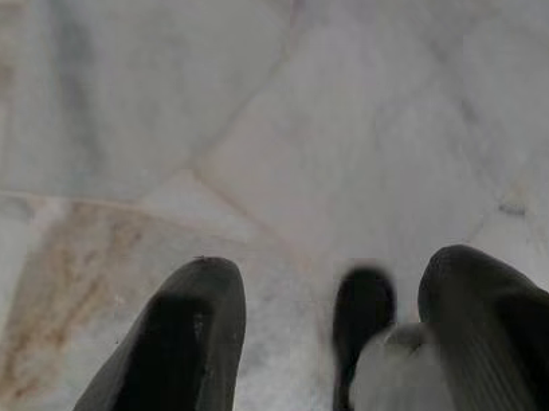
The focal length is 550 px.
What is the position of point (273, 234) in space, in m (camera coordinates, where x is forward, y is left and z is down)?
(0.653, 0.001, 0.036)

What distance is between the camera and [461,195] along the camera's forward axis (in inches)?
25.28

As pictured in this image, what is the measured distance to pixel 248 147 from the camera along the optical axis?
0.669m

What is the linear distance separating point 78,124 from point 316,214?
0.314 m

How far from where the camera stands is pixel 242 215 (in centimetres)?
65.9

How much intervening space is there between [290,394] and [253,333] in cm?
8.4

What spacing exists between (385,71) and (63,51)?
1.320ft

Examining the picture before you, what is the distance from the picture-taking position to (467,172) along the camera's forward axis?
64.5 centimetres

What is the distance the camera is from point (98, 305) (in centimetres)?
66.1

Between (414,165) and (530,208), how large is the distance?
14.7 centimetres

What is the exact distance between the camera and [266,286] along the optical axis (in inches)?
25.47

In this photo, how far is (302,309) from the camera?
2.103 feet

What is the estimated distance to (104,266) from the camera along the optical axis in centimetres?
66.5

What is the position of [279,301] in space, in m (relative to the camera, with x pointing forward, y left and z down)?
(0.644, -0.007, 0.115)

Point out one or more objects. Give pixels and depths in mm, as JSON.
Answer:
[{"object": "floor", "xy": [130, 74], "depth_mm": 692}]
